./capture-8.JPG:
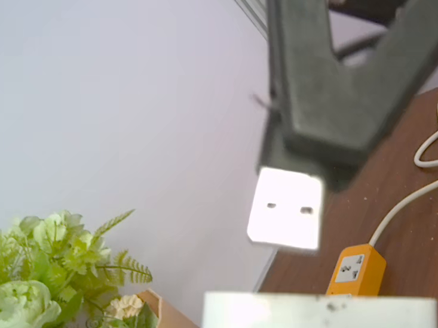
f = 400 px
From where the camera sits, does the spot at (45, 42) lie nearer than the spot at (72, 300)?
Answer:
No.
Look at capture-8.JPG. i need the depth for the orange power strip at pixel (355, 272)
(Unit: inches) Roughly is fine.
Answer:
17 in.
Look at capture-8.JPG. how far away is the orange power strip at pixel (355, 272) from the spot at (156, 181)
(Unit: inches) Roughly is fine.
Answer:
12 in.
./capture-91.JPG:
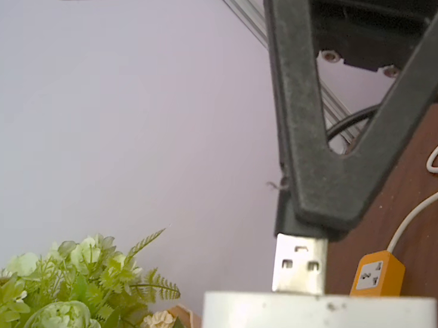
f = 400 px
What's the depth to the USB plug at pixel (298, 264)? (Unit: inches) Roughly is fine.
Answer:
3 in.
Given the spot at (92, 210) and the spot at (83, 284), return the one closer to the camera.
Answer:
The spot at (83, 284).
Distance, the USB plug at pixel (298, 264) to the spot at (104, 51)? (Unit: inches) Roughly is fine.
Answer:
24 in.
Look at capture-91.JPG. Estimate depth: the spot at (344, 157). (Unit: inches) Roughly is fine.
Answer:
3 in.
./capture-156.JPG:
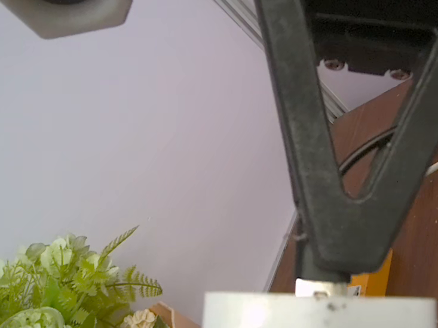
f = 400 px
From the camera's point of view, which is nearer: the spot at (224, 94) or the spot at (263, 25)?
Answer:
The spot at (263, 25).
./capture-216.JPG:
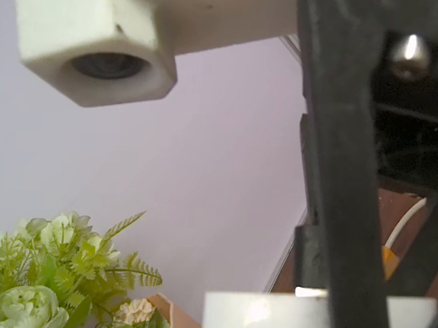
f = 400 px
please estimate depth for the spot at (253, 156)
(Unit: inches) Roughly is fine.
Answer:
26 in.
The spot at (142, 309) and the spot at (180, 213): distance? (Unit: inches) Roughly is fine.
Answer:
8 in.
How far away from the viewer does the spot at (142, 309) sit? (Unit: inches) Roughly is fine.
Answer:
16 in.
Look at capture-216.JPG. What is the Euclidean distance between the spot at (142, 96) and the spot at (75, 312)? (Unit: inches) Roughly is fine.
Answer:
10 in.
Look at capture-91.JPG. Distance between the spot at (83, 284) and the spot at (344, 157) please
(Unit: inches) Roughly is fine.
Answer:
14 in.
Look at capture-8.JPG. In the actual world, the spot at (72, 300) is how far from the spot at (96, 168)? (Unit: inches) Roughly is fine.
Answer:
10 in.
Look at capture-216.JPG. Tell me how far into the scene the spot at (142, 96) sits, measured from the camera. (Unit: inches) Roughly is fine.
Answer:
5 in.
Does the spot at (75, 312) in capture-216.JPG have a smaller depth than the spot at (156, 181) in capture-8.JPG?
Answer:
Yes.
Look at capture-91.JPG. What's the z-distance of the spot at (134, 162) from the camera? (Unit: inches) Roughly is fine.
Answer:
24 in.
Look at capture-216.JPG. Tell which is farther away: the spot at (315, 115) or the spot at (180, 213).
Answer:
The spot at (180, 213).
